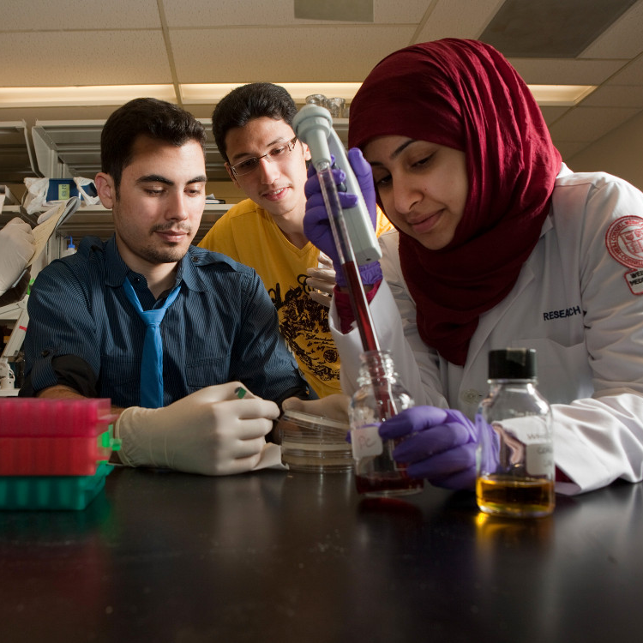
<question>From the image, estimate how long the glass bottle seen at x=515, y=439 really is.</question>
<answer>11.9 centimetres.</answer>
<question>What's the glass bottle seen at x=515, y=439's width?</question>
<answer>5.2 centimetres.</answer>
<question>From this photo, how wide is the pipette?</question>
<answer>3.4 centimetres.</answer>
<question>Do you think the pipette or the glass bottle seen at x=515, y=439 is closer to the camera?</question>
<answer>The glass bottle.</answer>
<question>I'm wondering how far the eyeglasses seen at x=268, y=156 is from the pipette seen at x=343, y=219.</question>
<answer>75.7 centimetres.</answer>
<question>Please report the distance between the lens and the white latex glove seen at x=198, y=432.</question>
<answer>69.0 centimetres.</answer>
